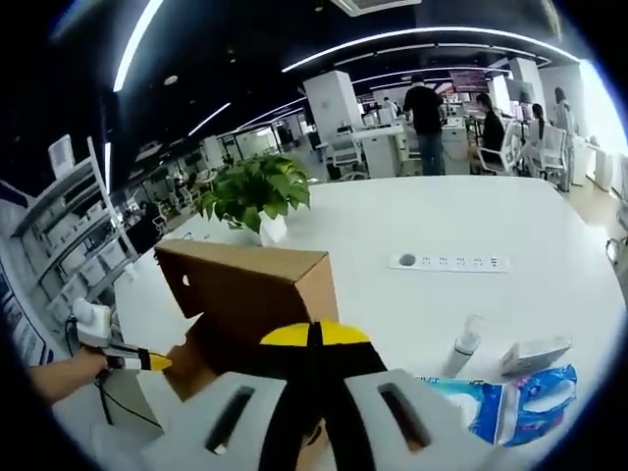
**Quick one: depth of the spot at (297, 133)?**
approx. 5.596m

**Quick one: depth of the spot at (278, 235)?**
approx. 0.703m

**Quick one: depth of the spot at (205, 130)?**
approx. 5.374m

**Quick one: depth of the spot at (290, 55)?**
approx. 2.834m

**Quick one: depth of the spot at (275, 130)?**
approx. 5.566m

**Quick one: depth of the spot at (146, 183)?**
approx. 4.515m

